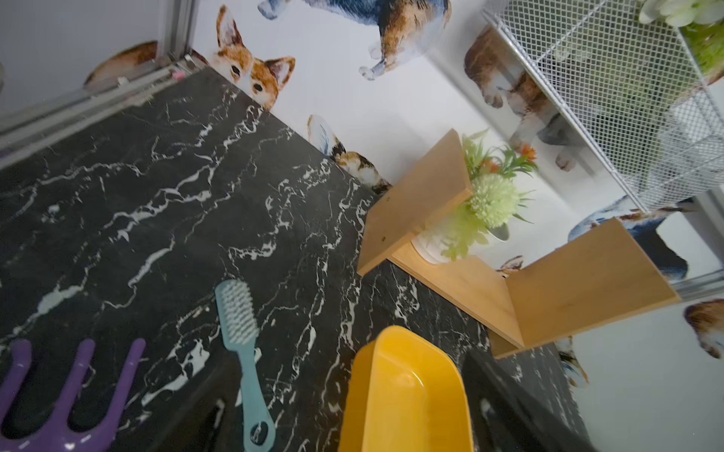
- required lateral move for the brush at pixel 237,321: Left
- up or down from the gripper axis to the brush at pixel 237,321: Down
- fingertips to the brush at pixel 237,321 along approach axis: 136 mm
